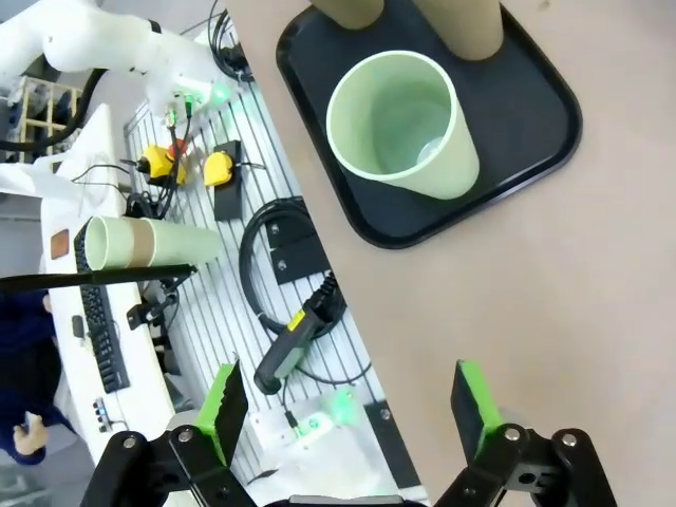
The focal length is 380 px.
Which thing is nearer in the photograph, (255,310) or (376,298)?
(376,298)

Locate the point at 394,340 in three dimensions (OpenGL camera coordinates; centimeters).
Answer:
(5.8, -7.5, -39.4)

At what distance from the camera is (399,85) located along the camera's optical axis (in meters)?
0.254

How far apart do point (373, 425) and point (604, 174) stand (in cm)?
46.9

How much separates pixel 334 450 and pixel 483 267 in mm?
344

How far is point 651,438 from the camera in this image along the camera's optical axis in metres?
0.261

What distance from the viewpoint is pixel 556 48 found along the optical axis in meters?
0.298

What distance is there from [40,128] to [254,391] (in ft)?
9.951

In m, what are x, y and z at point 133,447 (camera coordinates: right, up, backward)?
(-0.057, -0.050, -0.088)

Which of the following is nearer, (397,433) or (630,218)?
(630,218)

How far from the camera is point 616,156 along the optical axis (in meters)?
0.281

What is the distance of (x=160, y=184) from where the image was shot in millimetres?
734

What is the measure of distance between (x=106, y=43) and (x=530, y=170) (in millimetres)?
624

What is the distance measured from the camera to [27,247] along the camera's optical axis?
224.4cm

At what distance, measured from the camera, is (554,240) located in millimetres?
316

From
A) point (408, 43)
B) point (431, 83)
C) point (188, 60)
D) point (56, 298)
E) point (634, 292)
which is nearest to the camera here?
point (431, 83)

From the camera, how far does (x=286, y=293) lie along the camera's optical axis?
63.9 centimetres

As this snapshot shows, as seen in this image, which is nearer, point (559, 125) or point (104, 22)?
point (559, 125)

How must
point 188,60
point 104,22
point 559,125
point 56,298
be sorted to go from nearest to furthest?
point 559,125
point 104,22
point 188,60
point 56,298

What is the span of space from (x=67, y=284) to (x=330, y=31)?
482 millimetres

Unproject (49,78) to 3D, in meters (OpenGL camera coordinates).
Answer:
(-3.304, 2.166, -3.060)

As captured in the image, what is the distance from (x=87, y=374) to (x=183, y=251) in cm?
64.7

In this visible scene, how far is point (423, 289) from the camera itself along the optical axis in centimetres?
37.9
